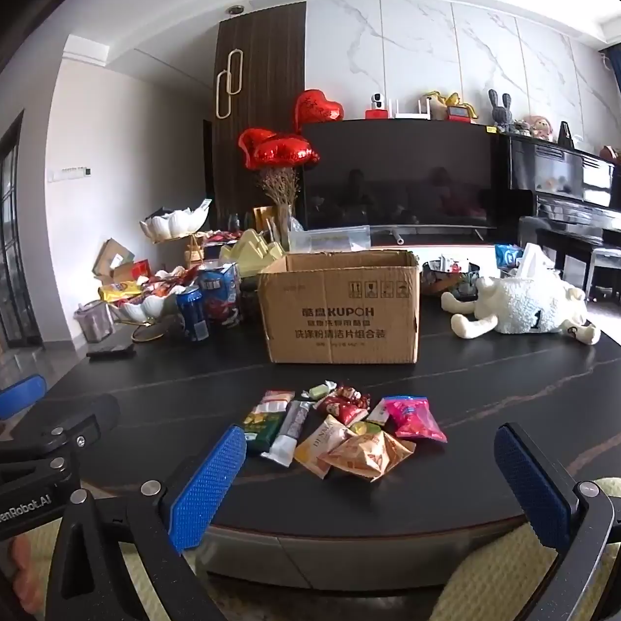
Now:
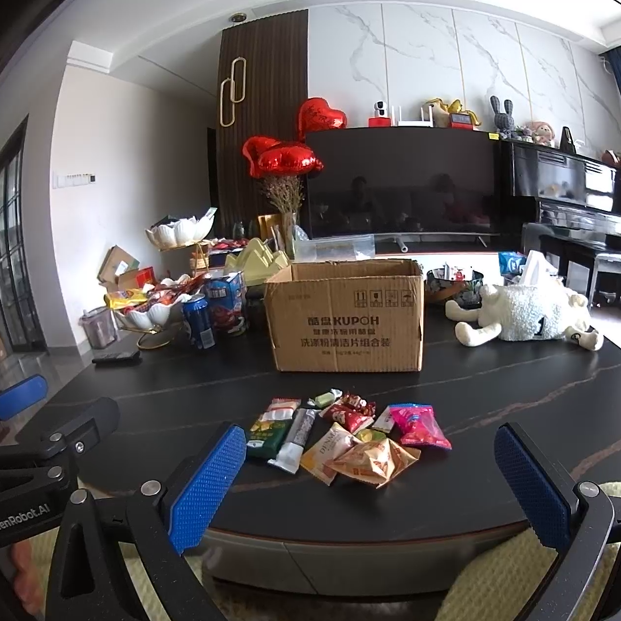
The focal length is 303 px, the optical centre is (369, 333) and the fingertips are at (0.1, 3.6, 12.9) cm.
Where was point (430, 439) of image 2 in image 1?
[426, 432]
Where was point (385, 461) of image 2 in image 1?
[380, 454]
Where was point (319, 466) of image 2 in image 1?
[313, 459]
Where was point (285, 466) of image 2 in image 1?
[278, 459]
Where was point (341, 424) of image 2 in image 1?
[335, 416]
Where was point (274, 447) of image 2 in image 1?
[267, 439]
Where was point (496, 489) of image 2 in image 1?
[492, 483]
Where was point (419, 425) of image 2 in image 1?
[414, 418]
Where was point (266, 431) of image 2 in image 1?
[259, 423]
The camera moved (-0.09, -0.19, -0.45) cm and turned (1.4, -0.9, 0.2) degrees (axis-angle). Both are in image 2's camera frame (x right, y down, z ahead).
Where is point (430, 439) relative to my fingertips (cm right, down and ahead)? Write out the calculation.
Same point in image 1: (426, 432)
Lens distortion: small
With the camera's turn undone = (426, 432) rotated by (-1.4, 0.9, -0.2) degrees = (432, 440)
Shift in x = 432 - 430 = 2 px, too small to triangulate
Estimated depth: about 31.5 cm
Right of the camera: about 6.7 cm
Down from the camera: about 11.8 cm
Offset = (right, down, depth) - fingertips = (6.7, 11.8, 31.5) - (0.1, 3.6, 12.9) = (6.6, 8.2, 18.6) cm
Would closing now pinch that exact spot? no
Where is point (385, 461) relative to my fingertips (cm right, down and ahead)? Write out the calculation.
Same point in image 1: (380, 454)
Lens distortion: small
With the camera's turn undone = (380, 454) rotated by (-1.4, 0.9, -0.2) degrees = (385, 463)
Shift in y = 463 - 461 = 2 px, too small to triangulate
Estimated depth: about 26.8 cm
Right of the camera: about 1.5 cm
Down from the camera: about 12.1 cm
Offset = (right, down, depth) - fingertips = (1.5, 12.1, 26.8) - (0.1, 3.6, 12.9) = (1.4, 8.5, 13.9) cm
Would closing now pinch that exact spot? no
